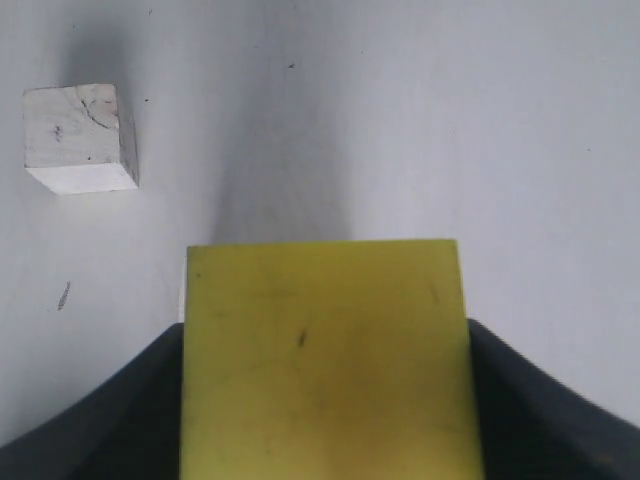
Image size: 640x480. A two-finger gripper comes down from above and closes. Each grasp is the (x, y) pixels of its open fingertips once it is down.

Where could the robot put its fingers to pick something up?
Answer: [[75, 234], [87, 76]]

